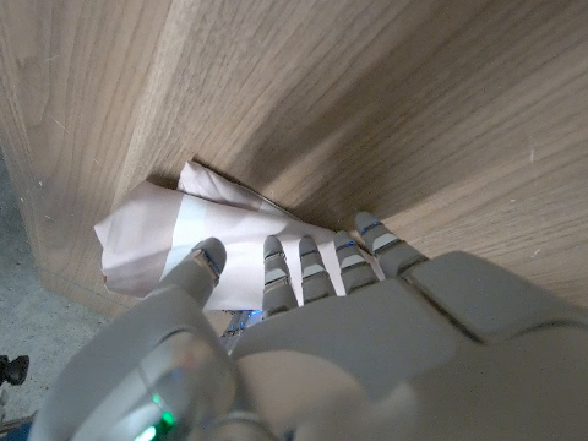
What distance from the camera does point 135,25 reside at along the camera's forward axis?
0.143m

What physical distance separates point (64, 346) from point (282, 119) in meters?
0.975

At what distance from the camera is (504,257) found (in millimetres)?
210

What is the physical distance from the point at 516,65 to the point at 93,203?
1.209 feet

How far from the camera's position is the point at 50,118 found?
0.209 metres

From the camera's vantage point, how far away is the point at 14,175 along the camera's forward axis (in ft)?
0.964

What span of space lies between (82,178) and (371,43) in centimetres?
28.6

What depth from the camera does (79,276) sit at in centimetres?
54.9

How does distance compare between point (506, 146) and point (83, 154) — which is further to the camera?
point (83, 154)

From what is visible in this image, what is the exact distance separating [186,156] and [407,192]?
0.161 metres

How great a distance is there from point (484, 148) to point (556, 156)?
3.2cm

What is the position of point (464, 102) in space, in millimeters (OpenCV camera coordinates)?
(81, -52, 138)

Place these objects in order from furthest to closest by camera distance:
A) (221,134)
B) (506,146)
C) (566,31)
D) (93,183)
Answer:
(93,183) → (221,134) → (506,146) → (566,31)

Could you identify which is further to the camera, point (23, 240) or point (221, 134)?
point (23, 240)

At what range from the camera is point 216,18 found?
0.133m

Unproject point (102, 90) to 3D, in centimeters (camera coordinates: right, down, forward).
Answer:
(-13.0, -8.1, 17.8)

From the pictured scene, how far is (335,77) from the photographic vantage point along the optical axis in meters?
0.142

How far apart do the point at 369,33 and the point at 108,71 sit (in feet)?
0.511

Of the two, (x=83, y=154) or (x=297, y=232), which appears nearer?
(x=297, y=232)

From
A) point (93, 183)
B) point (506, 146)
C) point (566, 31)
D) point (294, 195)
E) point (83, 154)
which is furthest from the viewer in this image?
point (93, 183)

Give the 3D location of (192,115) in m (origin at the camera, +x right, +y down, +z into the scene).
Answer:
(-0.067, -0.063, 0.177)

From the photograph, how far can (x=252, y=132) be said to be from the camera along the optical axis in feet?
0.581

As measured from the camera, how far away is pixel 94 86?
17.7cm
